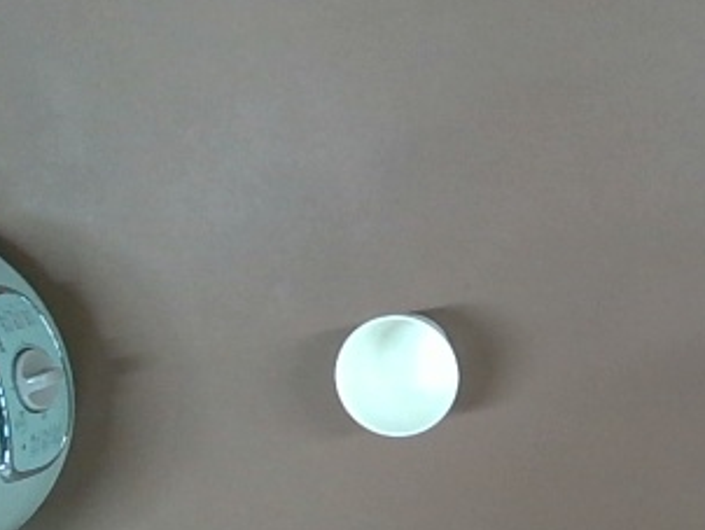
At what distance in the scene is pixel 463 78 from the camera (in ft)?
2.048

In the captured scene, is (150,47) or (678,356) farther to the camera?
(150,47)

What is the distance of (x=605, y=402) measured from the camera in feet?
2.049

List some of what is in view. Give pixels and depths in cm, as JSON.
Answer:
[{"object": "cup", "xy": [395, 377], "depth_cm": 56.0}]

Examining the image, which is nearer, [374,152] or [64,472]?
[374,152]

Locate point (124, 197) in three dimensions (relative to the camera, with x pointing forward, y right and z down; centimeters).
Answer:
(67.0, -15.6, -4.6)

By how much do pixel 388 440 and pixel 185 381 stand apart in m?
0.152

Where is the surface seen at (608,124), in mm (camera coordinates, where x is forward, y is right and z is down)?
(610, 175, -96)

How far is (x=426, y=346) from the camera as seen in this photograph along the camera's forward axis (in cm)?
55.5

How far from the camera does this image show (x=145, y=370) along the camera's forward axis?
679mm

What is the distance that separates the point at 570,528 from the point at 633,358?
0.135 meters

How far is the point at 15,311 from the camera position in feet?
2.008

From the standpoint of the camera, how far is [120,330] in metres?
0.680

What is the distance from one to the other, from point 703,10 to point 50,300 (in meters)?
0.499

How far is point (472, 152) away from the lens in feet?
2.057

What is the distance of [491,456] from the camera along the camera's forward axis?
0.642 metres

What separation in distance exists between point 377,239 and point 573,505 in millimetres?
239
